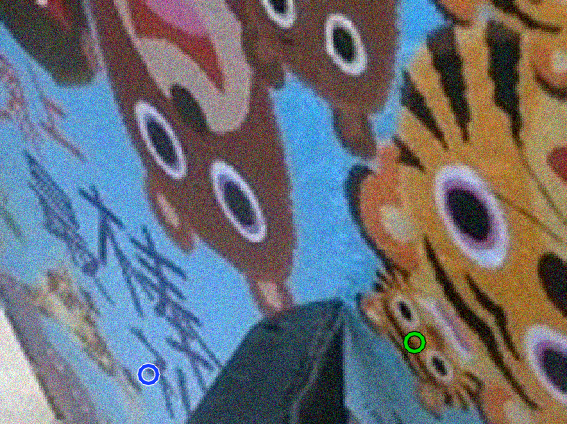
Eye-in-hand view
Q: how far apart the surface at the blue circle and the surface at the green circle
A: Approximately 0.131 m.
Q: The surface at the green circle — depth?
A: Approximately 0.094 m.
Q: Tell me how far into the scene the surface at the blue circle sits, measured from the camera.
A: Approximately 0.215 m.
